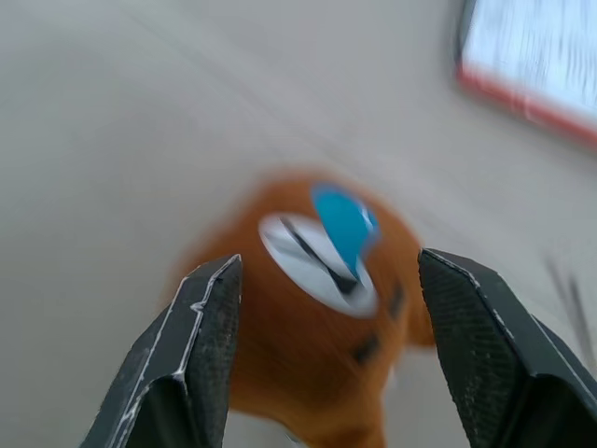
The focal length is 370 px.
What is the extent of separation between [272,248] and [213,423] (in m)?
0.047

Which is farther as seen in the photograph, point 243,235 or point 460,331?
point 243,235

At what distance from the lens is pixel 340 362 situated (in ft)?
0.305

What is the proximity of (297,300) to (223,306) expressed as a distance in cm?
2.3

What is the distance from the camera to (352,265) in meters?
0.104

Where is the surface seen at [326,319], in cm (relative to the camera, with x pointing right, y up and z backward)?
(0.9, -2.5, -9.6)

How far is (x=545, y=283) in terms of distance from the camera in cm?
18.0

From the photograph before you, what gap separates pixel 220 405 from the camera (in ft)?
0.245

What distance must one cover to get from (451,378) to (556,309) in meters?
0.131

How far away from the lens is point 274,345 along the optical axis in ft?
0.308

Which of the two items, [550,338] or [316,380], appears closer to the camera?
[550,338]

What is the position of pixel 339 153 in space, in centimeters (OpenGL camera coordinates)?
(2.4, 3.6, -18.8)

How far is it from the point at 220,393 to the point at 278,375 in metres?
0.021

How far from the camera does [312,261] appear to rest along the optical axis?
0.101 m

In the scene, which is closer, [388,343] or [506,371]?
[506,371]

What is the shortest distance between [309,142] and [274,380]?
0.127 metres

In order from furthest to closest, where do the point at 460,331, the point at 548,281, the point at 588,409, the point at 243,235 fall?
the point at 548,281, the point at 243,235, the point at 460,331, the point at 588,409

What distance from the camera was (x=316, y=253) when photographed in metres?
0.102

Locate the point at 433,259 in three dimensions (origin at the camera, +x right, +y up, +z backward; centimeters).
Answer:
(3.5, -0.9, -9.0)

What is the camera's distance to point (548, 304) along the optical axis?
174 millimetres

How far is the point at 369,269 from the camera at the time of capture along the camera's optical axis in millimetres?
106

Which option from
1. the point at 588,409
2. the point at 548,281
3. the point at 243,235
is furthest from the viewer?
the point at 548,281

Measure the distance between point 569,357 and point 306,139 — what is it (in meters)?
0.150
